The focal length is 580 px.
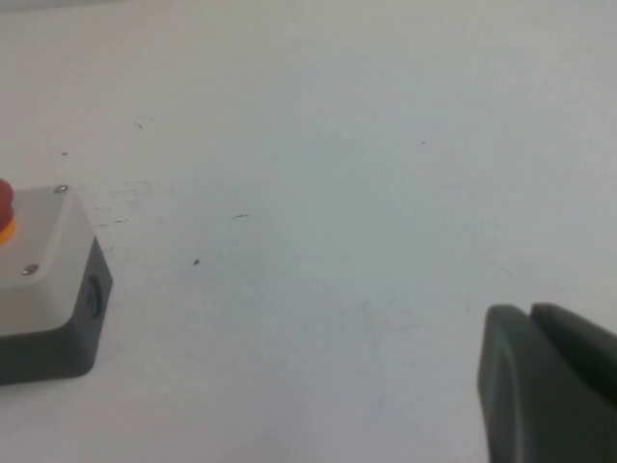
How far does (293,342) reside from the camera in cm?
29.2

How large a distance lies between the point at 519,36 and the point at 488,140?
0.616 ft

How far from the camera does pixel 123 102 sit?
1.676ft

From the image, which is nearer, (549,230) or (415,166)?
(549,230)

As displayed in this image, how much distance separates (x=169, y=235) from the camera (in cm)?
36.6

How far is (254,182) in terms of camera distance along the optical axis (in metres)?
0.402

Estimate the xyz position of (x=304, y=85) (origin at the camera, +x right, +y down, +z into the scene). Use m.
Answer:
(0.003, -0.133, 0.508)

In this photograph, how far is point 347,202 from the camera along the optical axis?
37.7cm

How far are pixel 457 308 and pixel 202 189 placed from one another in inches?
7.55

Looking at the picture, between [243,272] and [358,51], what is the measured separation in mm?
305

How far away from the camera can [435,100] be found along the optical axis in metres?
0.467

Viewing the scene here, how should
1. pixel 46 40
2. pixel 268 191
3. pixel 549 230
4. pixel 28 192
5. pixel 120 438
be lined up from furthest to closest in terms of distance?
pixel 46 40 > pixel 268 191 > pixel 549 230 > pixel 28 192 > pixel 120 438

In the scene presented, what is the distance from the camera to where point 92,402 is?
0.905ft

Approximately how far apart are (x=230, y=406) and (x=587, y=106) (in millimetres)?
348

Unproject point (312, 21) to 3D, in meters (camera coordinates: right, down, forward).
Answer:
(0.013, -0.228, 0.617)

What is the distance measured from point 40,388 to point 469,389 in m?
0.203

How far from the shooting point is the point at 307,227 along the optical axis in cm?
36.0

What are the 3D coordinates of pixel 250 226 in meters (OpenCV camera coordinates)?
(-0.032, -0.008, 0.366)

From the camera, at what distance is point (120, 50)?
601mm

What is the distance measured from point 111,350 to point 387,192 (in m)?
0.195

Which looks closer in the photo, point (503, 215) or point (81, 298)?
point (81, 298)

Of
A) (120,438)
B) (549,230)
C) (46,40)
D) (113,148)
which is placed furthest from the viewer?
(46,40)

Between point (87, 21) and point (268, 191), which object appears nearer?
point (268, 191)
